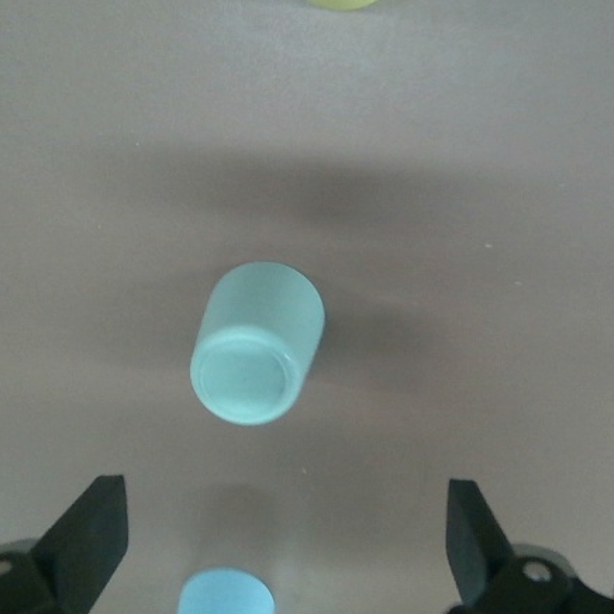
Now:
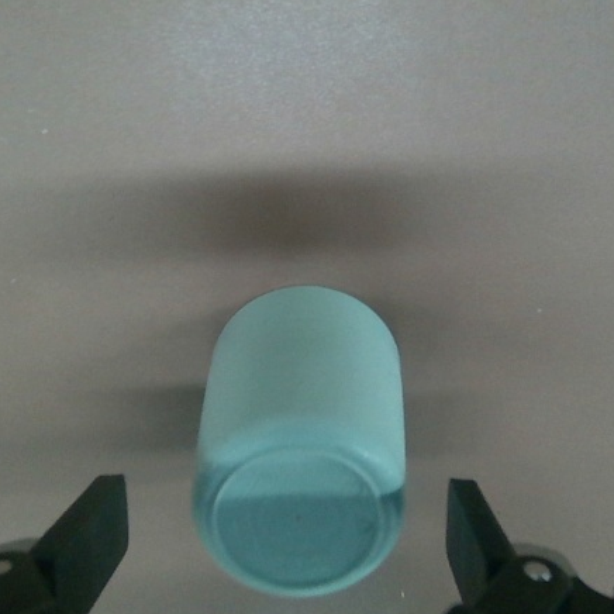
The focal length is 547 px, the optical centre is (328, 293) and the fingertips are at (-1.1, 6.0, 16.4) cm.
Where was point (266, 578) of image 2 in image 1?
[221, 409]
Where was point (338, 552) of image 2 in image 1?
[262, 400]
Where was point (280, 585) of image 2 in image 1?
[228, 414]
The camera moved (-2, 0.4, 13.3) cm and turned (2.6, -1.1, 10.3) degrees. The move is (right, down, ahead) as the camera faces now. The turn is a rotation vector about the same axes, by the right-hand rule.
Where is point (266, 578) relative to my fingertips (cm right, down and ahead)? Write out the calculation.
Same point in image 1: (221, 409)
Lens distortion: small
Corrected for the turn = (221, 409) rotated by (-2.6, 1.1, -10.3) degrees = (255, 451)
Parallax in y = 451 - 578 = -127 px
Pixels from centre = 451 - 293 = 158 px
Depth = (focal length * move down - pixels from centre * move ahead) / parallax = (547 * 0.4 - 158 * 13.3) / (-127) = (218.8 - 2101.4) / (-127) = -1882.6 / (-127) = 14.8 cm
Right of the camera = (x - centre x) * depth / focal length = (266 - 328) * 14.8 / 547 = -1.7 cm
Down from the camera = (y - centre y) * depth / focal length = (578 - 293) * 14.8 / 547 = 7.7 cm
Offset = (right, down, depth) - fingertips = (-1.7, 7.7, 14.8) - (-1.1, 6.0, 16.4) = (-0.6, 1.7, -1.6) cm
If I closed now, would that point be between the fingertips? maybe
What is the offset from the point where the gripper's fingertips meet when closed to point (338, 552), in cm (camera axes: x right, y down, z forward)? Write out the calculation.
Same point in image 1: (262, 400)
Lens distortion: small
Corrected for the turn = (262, 400) rotated by (-2.6, 1.1, -10.3) degrees = (295, 435)
Parallax in y = 435 - 552 = -117 px
Pixels from centre = 435 - 293 = 142 px
Depth = (focal length * move down - pixels from centre * move ahead) / parallax = (547 * 0.4 - 142 * 13.3) / (-117) = (218.8 - 1888.6) / (-117) = -1669.8 / (-117) = 14.3 cm
Right of the camera = (x - centre x) * depth / focal length = (338 - 328) * 14.3 / 547 = 0.3 cm
Down from the camera = (y - centre y) * depth / focal length = (552 - 293) * 14.3 / 547 = 6.8 cm
Offset = (right, down, depth) - fingertips = (0.3, 6.8, 14.3) - (-1.1, 6.0, 16.4) = (1.4, 0.8, -2.1) cm
If I closed now, would that point be between the fingertips? yes
